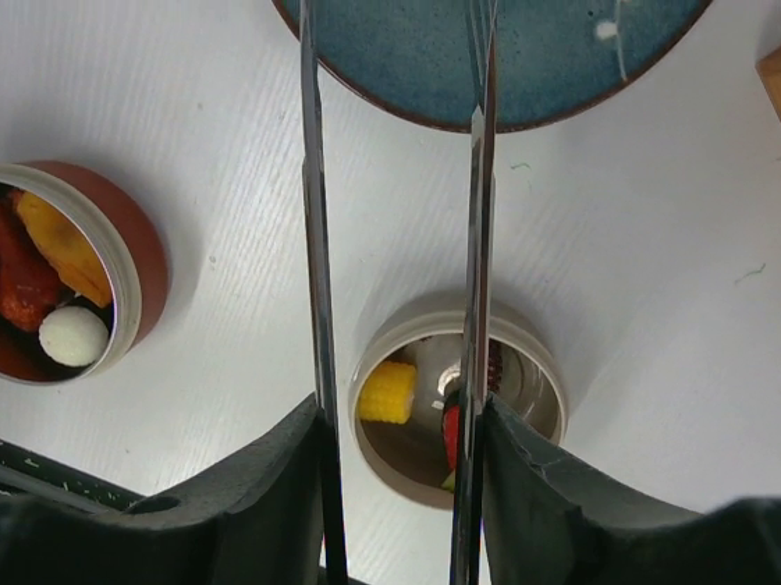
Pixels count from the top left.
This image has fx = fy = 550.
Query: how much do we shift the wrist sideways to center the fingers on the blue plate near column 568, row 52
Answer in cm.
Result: right: 7.3
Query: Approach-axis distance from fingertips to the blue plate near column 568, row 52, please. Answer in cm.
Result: 16.7
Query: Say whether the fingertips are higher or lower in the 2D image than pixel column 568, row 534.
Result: higher
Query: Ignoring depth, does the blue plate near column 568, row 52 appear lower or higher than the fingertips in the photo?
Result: higher
